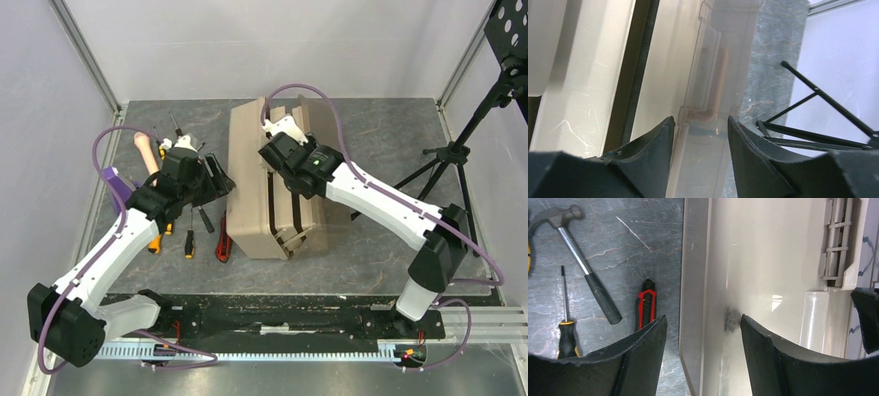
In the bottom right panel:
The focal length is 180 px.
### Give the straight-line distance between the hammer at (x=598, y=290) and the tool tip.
~18.4 centimeters

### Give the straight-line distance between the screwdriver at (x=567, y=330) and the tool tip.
~20.4 centimeters

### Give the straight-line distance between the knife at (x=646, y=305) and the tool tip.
~16.4 centimeters

